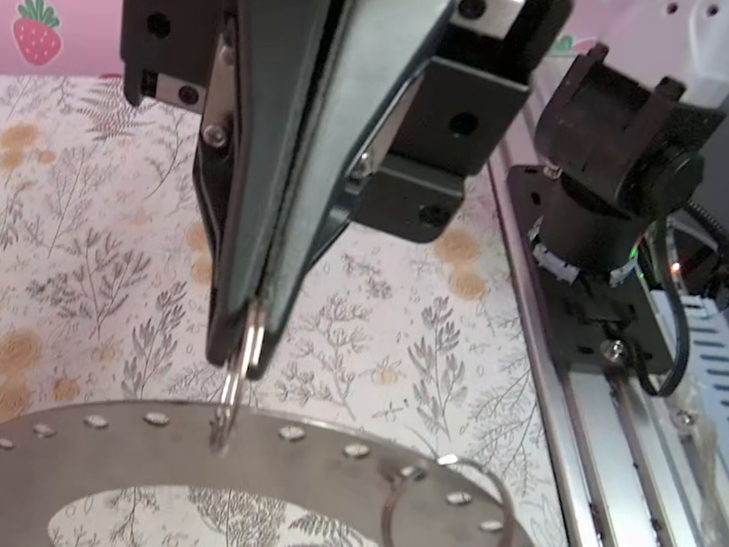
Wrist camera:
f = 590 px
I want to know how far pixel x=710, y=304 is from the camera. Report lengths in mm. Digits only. 510
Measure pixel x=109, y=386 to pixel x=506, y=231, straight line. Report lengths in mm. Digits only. 342
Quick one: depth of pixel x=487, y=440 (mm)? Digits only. 415
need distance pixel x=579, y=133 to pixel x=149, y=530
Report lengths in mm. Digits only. 353
